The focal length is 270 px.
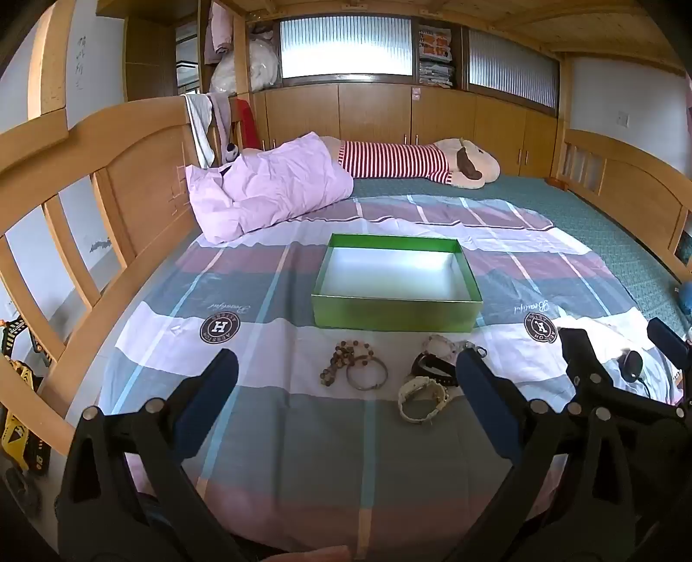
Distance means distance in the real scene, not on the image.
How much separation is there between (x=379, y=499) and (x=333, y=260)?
1.517ft

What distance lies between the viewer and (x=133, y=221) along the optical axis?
0.471 metres

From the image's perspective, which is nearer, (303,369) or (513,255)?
(303,369)

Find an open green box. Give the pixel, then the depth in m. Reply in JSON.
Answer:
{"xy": [391, 313], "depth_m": 0.413}

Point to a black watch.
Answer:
[432,367]

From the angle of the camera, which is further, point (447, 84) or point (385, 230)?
point (447, 84)

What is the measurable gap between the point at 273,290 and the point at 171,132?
57.4 centimetres

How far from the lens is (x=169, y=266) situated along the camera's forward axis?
587 mm

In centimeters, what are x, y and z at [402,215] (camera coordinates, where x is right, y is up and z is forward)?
(18.1, 18.9, 81.7)

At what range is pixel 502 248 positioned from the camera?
647 mm

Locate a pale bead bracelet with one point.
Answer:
(442, 343)

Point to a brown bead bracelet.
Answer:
[341, 356]

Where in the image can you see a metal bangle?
(367, 375)

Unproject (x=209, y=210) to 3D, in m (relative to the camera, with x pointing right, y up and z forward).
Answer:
(-0.385, 0.183, 0.672)

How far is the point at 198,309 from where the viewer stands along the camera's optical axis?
1.594 feet

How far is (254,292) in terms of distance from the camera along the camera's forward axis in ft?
1.751

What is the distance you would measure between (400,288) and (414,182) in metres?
0.776

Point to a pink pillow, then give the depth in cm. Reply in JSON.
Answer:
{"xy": [268, 190], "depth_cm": 75.5}

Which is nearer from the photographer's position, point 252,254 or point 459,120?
point 252,254

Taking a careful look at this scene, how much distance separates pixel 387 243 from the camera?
22.22 inches

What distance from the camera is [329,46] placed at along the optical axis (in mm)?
1030

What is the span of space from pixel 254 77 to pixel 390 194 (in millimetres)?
950

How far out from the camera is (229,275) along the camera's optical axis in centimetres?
58.0
